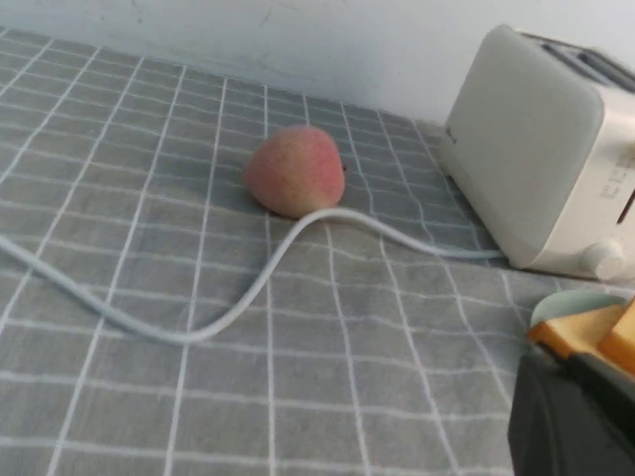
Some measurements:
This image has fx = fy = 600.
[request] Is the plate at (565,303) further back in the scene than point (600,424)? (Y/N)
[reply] Y
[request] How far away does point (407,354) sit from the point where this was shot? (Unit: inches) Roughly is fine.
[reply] Looks like 15 inches.
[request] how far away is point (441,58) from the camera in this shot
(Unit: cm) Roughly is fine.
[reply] The camera is 74 centimeters from point (441,58).
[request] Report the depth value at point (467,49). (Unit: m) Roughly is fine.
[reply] About 0.74 meters from the camera.
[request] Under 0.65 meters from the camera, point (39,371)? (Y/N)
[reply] Y
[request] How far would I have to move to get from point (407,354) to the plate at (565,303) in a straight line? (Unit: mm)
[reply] approx 157 millimeters
